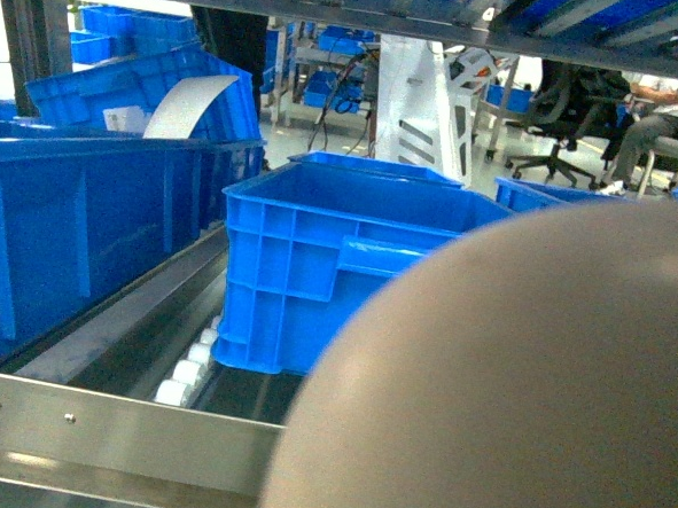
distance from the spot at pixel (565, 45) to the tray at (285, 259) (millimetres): 1028
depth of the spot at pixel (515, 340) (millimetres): 67
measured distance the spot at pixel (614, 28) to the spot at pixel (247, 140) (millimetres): 860
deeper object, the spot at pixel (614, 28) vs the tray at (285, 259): spot at pixel (614, 28)
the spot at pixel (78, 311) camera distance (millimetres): 466
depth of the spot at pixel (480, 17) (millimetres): 1017
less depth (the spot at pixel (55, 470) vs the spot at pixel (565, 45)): spot at pixel (55, 470)
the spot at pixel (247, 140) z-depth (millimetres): 935
